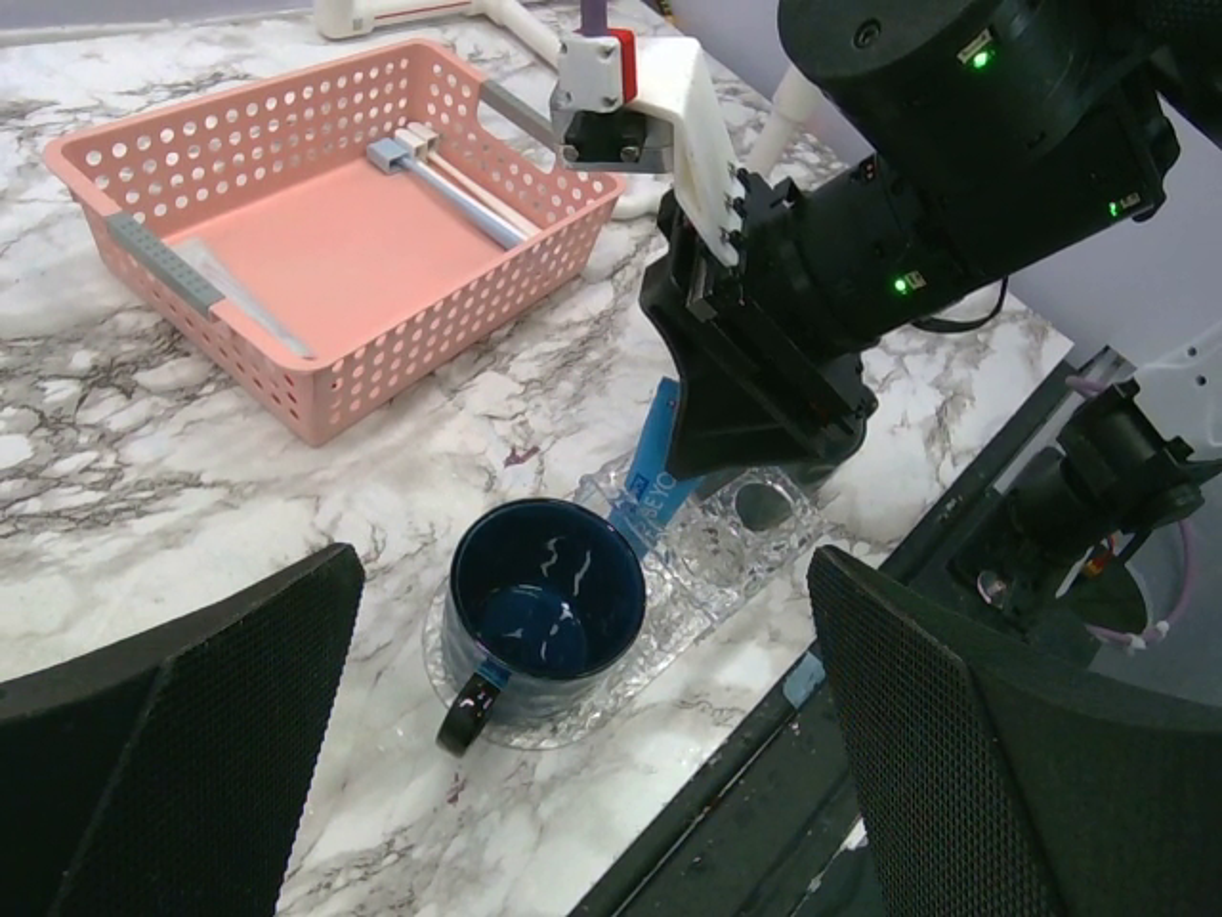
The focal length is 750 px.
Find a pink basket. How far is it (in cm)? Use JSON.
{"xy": [379, 281], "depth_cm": 52.4}
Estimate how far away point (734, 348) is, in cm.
26.0
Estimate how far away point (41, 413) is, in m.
0.40
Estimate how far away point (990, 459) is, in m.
0.62
